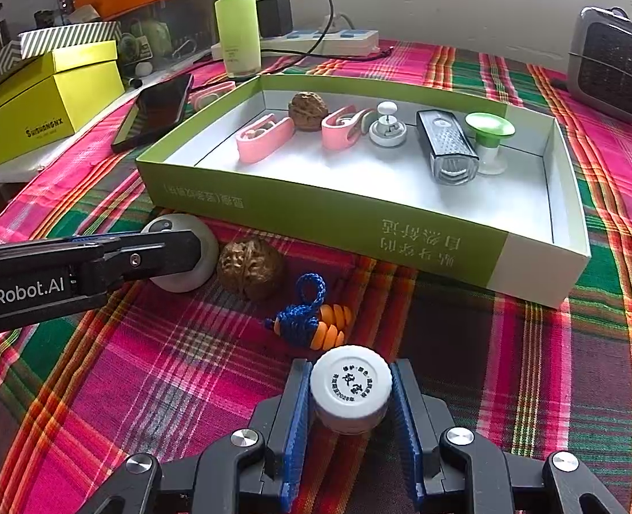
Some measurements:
Distance of the spot at pixel 216,221 from the lens, in cm? 19.4 cm
What distance is there between the spot at pixel 203,103 and the spot at pixel 560,188, in cm? 31.1 cm
Estimate the camera's range to the spot at pixel 134,194. Give it in cm. 23.1 cm
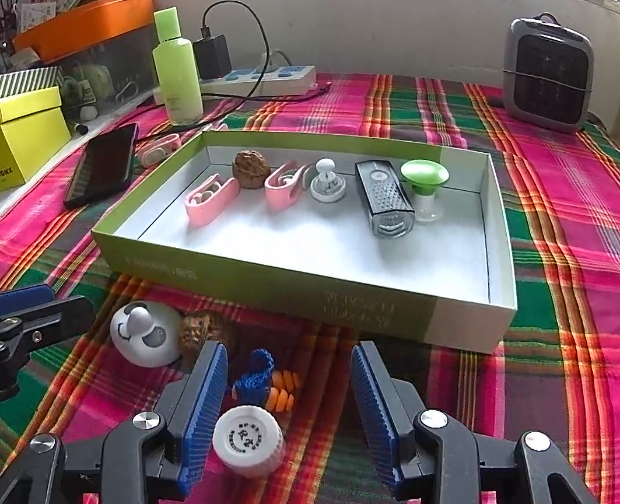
Distance of the spot at pixel 470,166 from the lens, in cm? 24.1 cm
What distance is there between the spot at pixel 321,355 and the spot at pixel 248,338, in cm? 3.9 cm
Estimate the camera's range to the spot at pixel 189,282. Give it in cm. 19.3 cm
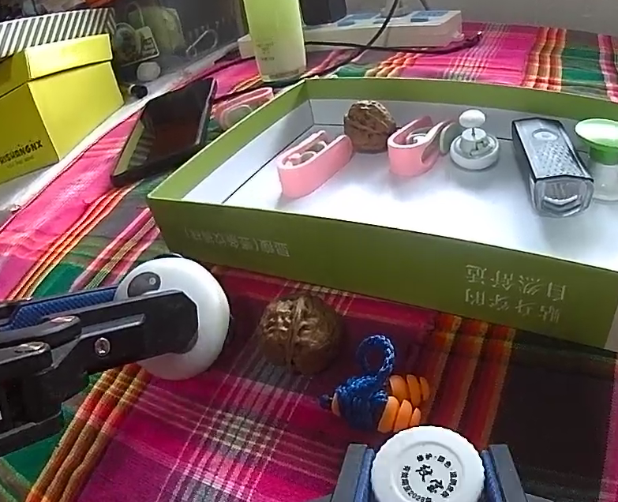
Distance of the spot at pixel 241,273 from the lens, in cm? 21.8 cm
What distance is there between the spot at pixel 602,415 and the spot at pixel 501,31, in cm? 47.9 cm
Estimate the camera's range to the spot at pixel 245,429. Give it in cm. 15.4 cm
